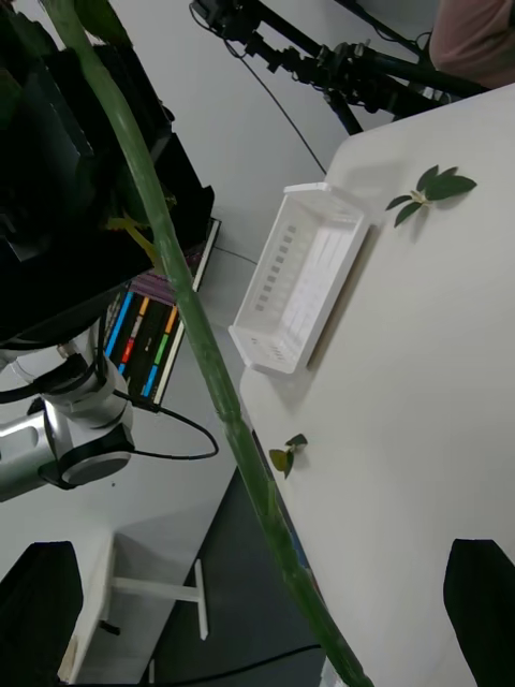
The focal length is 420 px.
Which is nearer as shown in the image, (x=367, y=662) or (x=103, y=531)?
(x=367, y=662)

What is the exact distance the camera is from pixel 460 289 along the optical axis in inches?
20.58

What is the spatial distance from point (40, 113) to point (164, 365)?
2.074m

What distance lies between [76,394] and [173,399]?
91.74 inches

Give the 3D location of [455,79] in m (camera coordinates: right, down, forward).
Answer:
(0.514, -0.670, 1.054)

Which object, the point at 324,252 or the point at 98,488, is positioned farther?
the point at 98,488

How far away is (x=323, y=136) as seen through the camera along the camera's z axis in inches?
92.46

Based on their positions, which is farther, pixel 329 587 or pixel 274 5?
pixel 274 5

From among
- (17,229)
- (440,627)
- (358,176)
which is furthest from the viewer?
(358,176)

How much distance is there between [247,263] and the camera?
8.024ft

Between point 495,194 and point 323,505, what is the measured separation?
1.619 feet

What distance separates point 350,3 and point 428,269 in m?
2.383

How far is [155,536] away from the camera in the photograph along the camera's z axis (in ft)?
9.838

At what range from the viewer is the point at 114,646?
3218mm

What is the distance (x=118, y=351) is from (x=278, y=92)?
5.222ft

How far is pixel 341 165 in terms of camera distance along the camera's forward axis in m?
1.008

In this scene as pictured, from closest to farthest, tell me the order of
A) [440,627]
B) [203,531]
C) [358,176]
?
1. [440,627]
2. [358,176]
3. [203,531]

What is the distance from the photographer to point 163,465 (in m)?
2.826

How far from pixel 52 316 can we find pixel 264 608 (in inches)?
95.34

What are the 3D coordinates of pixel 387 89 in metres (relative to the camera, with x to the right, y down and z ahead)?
(0.335, -0.630, 1.030)

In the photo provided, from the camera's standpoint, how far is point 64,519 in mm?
2766

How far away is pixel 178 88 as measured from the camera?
2.124 metres

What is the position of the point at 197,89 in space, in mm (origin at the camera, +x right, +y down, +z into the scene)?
(-278, -1309, 2143)
